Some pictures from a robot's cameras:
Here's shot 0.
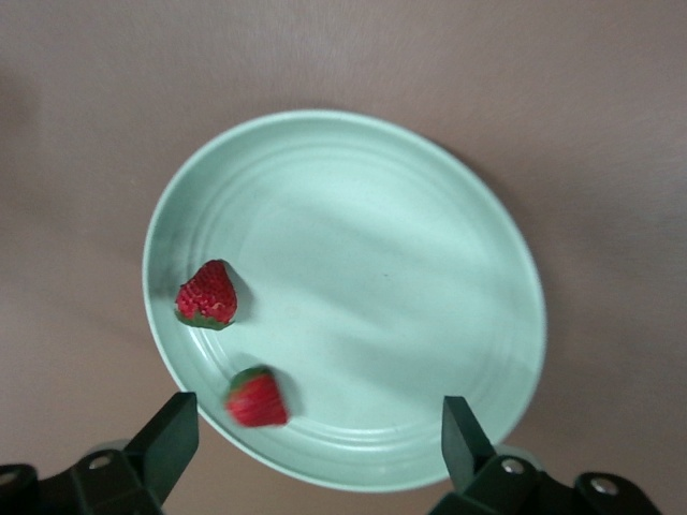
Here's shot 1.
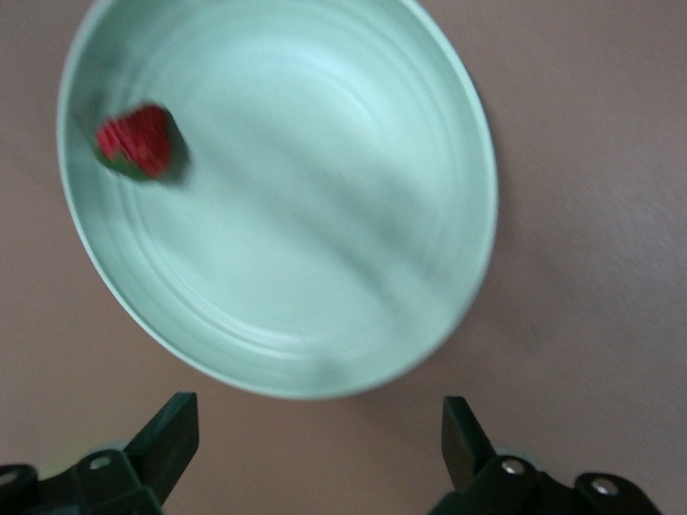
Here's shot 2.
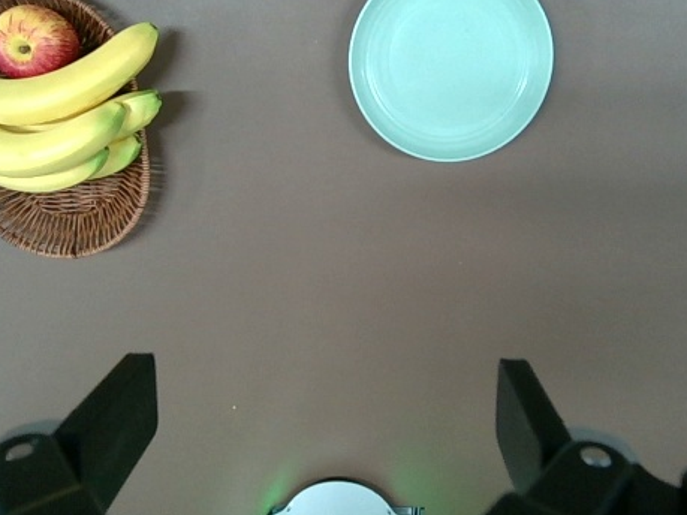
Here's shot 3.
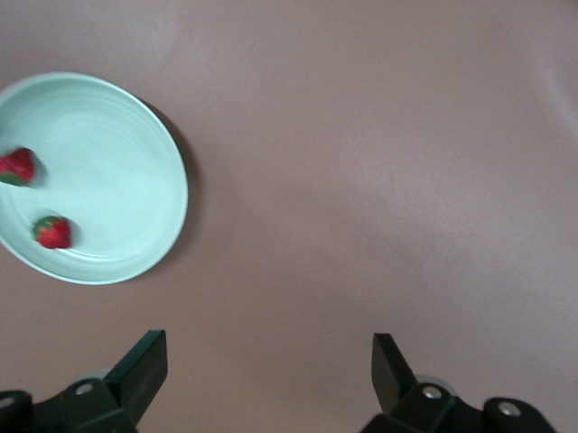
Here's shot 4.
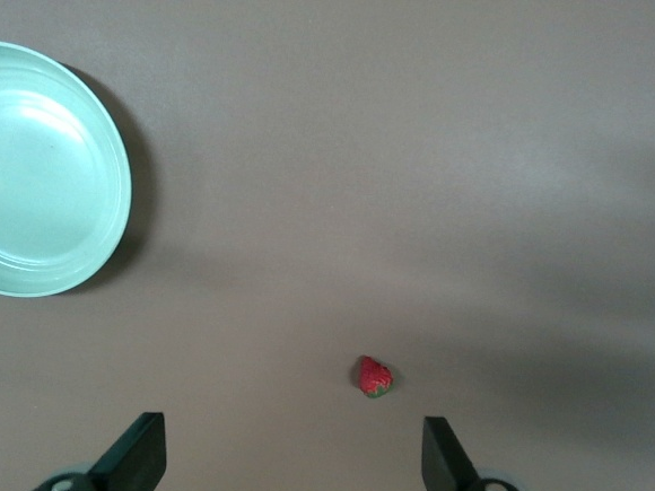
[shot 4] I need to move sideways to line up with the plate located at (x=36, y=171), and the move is 9.0 inches to the left.
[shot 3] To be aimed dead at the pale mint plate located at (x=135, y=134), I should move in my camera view up.
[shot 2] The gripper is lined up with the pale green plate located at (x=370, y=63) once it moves 0.6 inches to the right and 5.3 inches up.
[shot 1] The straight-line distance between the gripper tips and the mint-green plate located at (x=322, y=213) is 3.6 inches.
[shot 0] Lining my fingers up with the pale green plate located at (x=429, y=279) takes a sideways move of 2.0 inches to the right.
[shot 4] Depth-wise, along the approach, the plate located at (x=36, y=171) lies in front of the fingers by 8.3 inches.
